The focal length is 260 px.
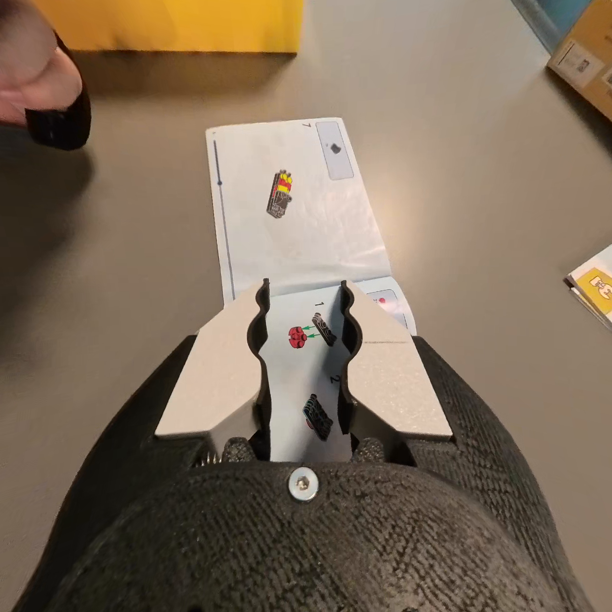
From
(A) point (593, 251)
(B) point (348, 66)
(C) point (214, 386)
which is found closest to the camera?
(C) point (214, 386)

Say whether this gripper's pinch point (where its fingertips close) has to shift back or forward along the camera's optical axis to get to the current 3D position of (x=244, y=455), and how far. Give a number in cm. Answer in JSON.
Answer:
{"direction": "back", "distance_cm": 9.6}

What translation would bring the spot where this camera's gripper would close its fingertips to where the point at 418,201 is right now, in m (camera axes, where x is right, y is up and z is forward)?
(0.079, 0.059, 0.026)

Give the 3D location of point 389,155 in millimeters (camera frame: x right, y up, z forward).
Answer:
(62, 112, 190)

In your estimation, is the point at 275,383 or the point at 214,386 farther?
the point at 275,383

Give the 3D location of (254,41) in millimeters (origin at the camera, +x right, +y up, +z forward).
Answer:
(-41, 210, 204)

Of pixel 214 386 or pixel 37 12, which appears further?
pixel 37 12

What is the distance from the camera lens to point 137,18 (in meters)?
0.183

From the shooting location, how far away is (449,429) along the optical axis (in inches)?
2.49

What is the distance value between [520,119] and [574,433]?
231mm

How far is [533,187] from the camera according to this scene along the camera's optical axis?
0.188 meters

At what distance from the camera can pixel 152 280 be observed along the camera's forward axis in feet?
0.500

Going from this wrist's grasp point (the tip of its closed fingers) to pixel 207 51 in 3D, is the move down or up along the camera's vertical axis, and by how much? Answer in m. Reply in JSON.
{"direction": "up", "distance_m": 0.193}

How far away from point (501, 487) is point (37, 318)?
212 mm

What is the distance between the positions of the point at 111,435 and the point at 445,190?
221 millimetres

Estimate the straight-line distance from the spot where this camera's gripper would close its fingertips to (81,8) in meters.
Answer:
0.244

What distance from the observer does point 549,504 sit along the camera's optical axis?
0.128 metres

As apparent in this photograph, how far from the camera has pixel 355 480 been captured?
0.051 m

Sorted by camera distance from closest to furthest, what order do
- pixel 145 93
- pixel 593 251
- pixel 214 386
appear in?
pixel 214 386, pixel 593 251, pixel 145 93

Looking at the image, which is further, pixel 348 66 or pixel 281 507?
pixel 348 66

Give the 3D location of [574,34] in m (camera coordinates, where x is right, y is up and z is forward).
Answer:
(0.214, 0.216, 0.204)

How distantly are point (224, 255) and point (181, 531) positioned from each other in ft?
0.454

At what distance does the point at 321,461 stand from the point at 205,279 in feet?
0.389

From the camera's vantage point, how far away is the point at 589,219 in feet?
0.596

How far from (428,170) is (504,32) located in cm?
19.1

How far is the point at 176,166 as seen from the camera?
0.177 metres

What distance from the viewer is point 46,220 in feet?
0.526
